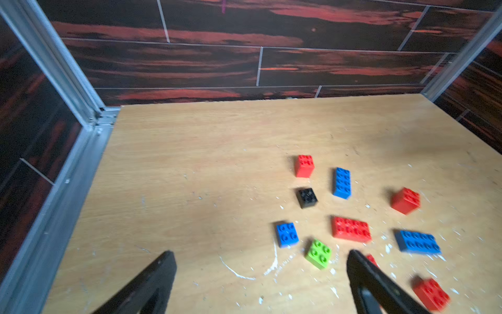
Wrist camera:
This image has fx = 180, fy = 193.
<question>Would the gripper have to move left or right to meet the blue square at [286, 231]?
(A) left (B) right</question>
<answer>B</answer>
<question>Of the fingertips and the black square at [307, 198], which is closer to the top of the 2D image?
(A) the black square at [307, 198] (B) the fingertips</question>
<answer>A</answer>
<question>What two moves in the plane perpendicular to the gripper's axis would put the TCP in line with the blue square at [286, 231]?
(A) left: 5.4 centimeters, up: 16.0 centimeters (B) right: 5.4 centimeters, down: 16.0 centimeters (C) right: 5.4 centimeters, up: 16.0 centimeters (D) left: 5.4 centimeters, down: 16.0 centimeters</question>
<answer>B</answer>
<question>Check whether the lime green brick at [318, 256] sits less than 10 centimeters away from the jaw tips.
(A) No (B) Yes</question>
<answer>A</answer>
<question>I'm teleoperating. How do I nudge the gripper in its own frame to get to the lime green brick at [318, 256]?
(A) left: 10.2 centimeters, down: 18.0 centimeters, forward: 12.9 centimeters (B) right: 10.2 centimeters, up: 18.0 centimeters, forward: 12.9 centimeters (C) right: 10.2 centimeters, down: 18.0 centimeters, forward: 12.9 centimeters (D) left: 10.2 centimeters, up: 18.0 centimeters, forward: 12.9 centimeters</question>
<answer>C</answer>
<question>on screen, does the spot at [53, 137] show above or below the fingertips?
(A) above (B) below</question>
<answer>A</answer>
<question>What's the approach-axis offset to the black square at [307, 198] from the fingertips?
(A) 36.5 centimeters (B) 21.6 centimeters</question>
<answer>B</answer>
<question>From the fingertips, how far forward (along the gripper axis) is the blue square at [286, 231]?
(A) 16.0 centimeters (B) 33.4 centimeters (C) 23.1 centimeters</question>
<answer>A</answer>
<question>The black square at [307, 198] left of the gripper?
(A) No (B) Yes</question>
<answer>A</answer>
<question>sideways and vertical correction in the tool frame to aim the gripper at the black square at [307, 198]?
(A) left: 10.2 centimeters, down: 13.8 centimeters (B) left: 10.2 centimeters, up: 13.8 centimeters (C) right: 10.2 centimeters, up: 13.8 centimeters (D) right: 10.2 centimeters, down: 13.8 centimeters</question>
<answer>D</answer>
